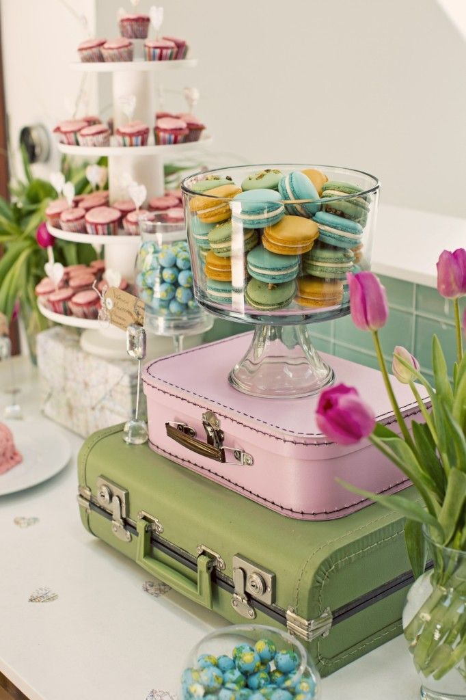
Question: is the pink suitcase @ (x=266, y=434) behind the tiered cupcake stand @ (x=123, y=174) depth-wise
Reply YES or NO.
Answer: NO

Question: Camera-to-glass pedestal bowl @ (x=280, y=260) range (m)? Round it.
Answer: Around 1.6 meters

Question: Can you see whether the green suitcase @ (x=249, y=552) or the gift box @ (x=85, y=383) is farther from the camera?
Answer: The gift box

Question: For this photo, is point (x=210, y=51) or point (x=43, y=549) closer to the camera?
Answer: Point (x=43, y=549)

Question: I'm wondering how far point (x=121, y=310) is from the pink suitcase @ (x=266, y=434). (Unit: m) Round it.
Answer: Around 0.3 meters

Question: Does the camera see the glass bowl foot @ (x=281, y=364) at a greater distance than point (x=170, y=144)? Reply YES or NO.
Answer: NO

